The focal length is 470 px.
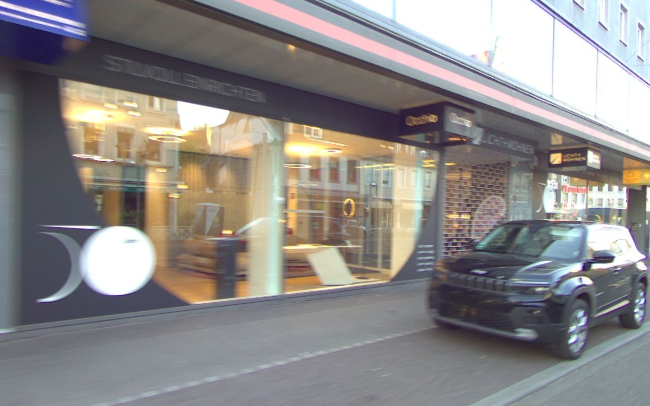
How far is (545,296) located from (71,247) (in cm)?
537

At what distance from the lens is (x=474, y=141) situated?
10.5m

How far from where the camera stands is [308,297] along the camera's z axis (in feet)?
26.1

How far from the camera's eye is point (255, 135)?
8015 millimetres

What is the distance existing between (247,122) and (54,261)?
4.18 metres

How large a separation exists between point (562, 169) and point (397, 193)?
750cm

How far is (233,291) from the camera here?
7.56 metres

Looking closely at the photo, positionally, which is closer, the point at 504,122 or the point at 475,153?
the point at 504,122

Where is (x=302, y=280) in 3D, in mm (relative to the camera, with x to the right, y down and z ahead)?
(-506, 1628, 10183)

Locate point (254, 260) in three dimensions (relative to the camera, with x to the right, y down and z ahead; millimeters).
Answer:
(-1229, 954, 7962)

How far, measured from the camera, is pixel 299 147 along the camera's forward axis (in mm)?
11527

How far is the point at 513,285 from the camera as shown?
5.28 meters

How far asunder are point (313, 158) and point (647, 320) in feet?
28.0

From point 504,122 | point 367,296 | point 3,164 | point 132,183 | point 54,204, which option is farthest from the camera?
point 132,183

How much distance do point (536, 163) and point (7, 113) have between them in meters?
13.2

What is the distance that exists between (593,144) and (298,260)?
833cm

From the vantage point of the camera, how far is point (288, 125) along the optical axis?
25.5 ft

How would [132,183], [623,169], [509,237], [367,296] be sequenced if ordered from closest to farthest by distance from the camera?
[509,237] < [367,296] < [132,183] < [623,169]

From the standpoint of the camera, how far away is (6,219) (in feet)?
16.1

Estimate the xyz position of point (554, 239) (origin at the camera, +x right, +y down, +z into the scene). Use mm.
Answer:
(3781, 583, 7974)

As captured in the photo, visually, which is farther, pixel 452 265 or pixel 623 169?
pixel 623 169

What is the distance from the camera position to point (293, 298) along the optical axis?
25.2 feet

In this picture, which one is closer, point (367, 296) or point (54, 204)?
point (54, 204)
